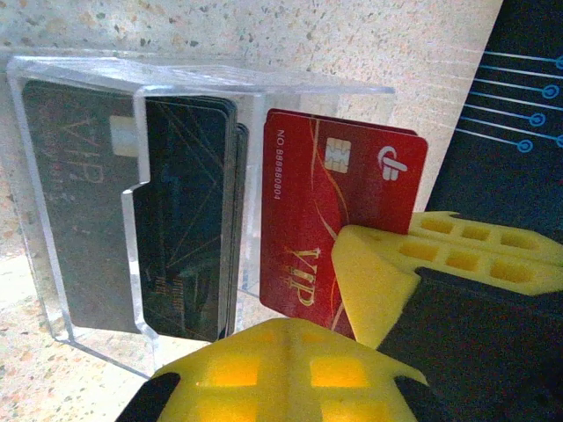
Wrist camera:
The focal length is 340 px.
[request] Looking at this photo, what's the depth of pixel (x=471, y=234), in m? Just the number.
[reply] 0.115
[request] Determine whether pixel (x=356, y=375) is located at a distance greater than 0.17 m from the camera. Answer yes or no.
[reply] No
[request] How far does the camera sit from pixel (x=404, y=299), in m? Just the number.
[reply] 0.092
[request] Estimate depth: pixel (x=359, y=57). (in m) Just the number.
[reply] 0.227
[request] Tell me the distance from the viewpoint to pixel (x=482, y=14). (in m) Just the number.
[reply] 0.395
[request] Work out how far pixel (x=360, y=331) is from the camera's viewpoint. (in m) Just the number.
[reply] 0.109
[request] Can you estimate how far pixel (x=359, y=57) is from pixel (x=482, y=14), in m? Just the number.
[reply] 0.279
